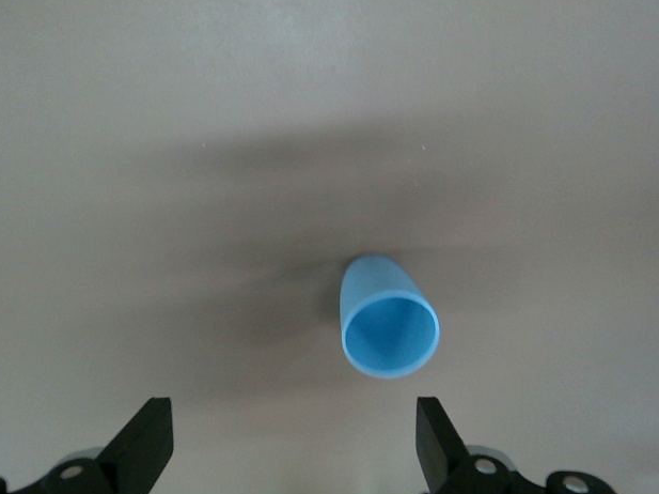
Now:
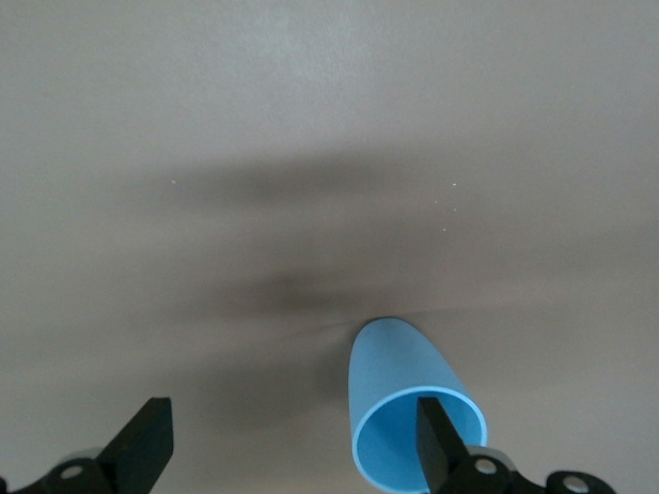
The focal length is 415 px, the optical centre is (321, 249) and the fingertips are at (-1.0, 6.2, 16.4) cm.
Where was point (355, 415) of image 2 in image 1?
[342, 313]
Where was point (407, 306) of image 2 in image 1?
[385, 244]
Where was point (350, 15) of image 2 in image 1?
[341, 12]
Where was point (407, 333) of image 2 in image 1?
[384, 262]
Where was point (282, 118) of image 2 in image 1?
[288, 95]
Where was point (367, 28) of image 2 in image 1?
[355, 22]
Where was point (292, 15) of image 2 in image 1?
[296, 13]
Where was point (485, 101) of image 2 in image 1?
[448, 80]
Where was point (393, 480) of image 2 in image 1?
[373, 364]
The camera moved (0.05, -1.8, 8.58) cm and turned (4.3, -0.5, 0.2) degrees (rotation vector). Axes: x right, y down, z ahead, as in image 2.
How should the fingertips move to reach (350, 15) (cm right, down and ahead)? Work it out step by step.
In image 1: (341, 12)
Lens distortion: small
Without the rotation = (341, 12) rotated by (-4.3, 0.5, -0.2) degrees = (343, 52)
Shift in y = 52 - 15 = 37 px
Pixels from centre = 52 - 249 = -197 px
Depth = (focal length × move down - pixels from centre × move ahead) / shift = (415 × (-1.8) - (-197) × 8.58) / 37 = (-747 - (-1690.26)) / 37 = 943.26 / 37 = 25.5 cm
Right of the camera = (x - centre x) × depth / focal length = (350 - 321) × 25.5 / 415 = 1.8 cm
Down from the camera = (y - centre y) × depth / focal length = (15 - 249) × 25.5 / 415 = -14.4 cm
Offset = (right, down, depth) - fingertips = (1.8, -14.4, 25.5) - (-1.0, 6.2, 16.4) = (2.8, -20.6, 9.1) cm
Would closing now pinch that exact spot? no
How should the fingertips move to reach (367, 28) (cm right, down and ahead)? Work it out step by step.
In image 1: (355, 22)
Lens distortion: small
Without the rotation = (355, 22) rotated by (-4.3, 0.5, -0.2) degrees = (357, 61)
Shift in y = 61 - 28 = 33 px
Pixels from centre = 61 - 249 = -188 px
Depth = (focal length × move down - pixels from centre × move ahead) / shift = (415 × (-1.8) - (-188) × 8.58) / 33 = (-747 - (-1613.04)) / 33 = 866.04 / 33 = 26.2 cm
Right of the camera = (x - centre x) × depth / focal length = (367 - 321) × 26.2 / 415 = 2.9 cm
Down from the camera = (y - centre y) × depth / focal length = (28 - 249) × 26.2 / 415 = -14.0 cm
Offset = (right, down, depth) - fingertips = (2.9, -14.0, 26.2) - (-1.0, 6.2, 16.4) = (3.9, -20.2, 9.8) cm
Would closing now pinch that exact spot? no
